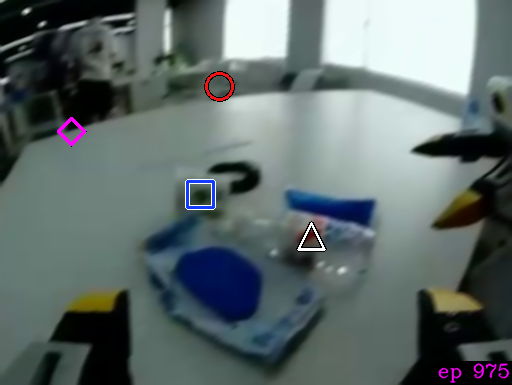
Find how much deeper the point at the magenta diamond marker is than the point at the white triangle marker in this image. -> 0.553 meters
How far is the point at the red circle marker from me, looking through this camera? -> 2.663 meters
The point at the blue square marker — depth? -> 0.357 meters
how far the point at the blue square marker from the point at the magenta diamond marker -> 0.873 meters
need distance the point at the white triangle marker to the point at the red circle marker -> 2.734 meters
